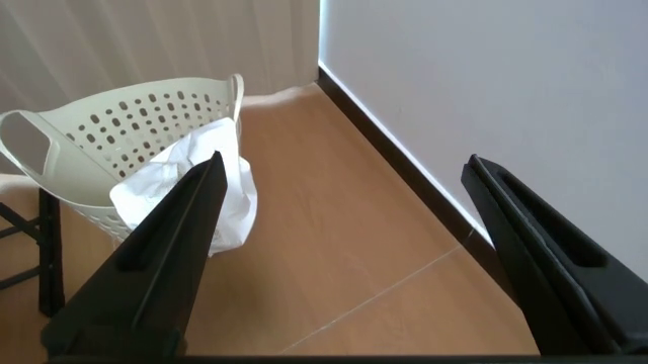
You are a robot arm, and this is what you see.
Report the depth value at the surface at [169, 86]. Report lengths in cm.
approx. 81.4 centimeters
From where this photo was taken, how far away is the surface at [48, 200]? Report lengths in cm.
approx. 93.7 centimeters
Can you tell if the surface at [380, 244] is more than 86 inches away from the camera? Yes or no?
no
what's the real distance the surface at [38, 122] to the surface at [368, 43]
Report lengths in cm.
approx. 81.7 centimeters
